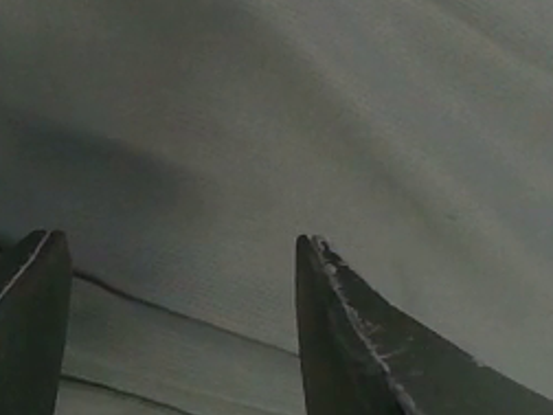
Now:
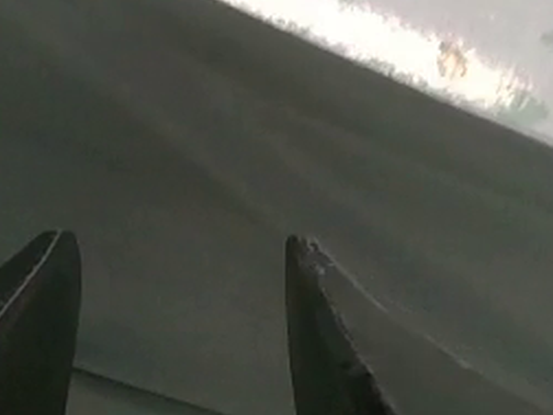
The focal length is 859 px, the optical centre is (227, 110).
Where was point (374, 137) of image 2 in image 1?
[484, 33]
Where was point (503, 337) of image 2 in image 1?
out of view
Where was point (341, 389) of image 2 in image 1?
on the gripper
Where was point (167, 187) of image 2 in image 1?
[249, 75]
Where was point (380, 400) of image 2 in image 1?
on the gripper
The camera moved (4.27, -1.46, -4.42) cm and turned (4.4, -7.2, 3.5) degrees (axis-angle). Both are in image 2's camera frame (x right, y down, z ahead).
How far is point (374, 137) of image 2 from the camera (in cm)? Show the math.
In image 1: (484, 33)
Lens distortion: small
With the camera's turn undone = (484, 33) rotated by (-4.4, 7.2, -3.5) degrees = (602, 78)
Parallax in x = 602 - 374 = 228 px
Pixels from centre = 602 - 227 = 375 px
Depth = (focal length * move right - pixels from centre * move ahead) / parallax = (859 * 4.27 - 375 * (-4.42)) / 228 = (3667.93 - (-1657.5)) / 228 = 5325.43 / 228 = 23.4 cm
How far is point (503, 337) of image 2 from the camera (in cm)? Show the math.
In image 1: out of view, so can't triangulate
Estimated depth ~ 24.9 cm
